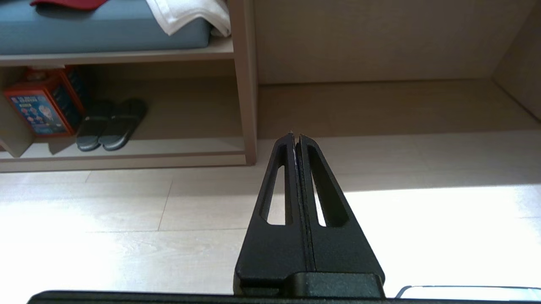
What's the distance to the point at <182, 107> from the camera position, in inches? 44.3 inches from the camera.
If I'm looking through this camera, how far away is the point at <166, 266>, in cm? About 75.0 centimetres.
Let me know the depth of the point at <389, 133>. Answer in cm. About 109.4 centimetres.
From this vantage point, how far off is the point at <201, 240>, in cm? About 80.2 centimetres from the camera.
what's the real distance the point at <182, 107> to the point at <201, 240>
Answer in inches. roughly 22.6 inches
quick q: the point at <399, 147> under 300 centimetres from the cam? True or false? True
